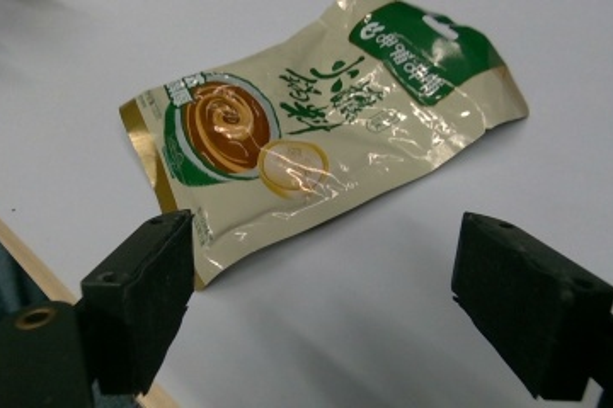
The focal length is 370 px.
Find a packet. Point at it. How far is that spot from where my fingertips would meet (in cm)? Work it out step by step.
Where the fingertips would meet: pixel (316, 225), depth ≈ 11.2 cm
Packet: pixel (286, 133), depth ≈ 16.5 cm
Ahead = object depth - fingertip depth = 16.5 - 11.2 = 5.3 cm
Right of the fingertips ≈ -0.9 cm
Down from the fingertips ≈ -3.8 cm
Straight-line distance = √(ahead² + right² + down²) = √(5.3² + (-0.9)² + (-3.8)²) = 6.6 cm
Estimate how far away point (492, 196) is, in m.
0.149
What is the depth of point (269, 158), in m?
0.157
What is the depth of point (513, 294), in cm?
7.5
